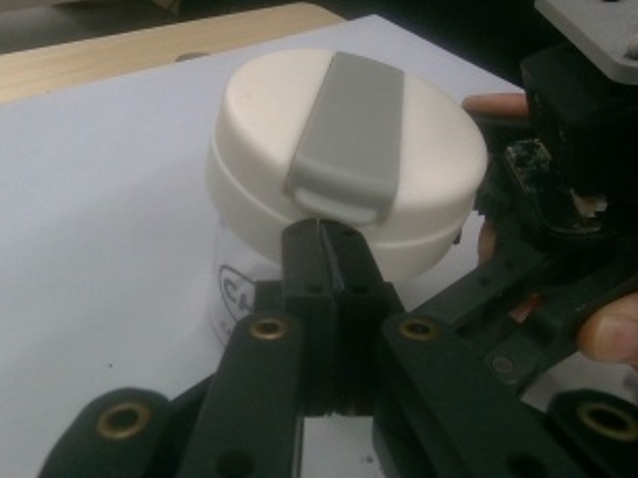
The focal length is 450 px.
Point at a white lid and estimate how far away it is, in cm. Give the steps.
Position in the image: (346, 158)
Opposite edges: (213, 132), (472, 200)
Size in pixels = sqrt((472 - 213)^2 + (200 - 132)^2) = 268 px
Physical size: about 7.1 cm
Depth = focal length * physical size / size in pixels = 450 * 7.1 / 268 = 11.9 cm
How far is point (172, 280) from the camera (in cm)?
22.0
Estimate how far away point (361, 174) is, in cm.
10.2
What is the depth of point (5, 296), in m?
0.20
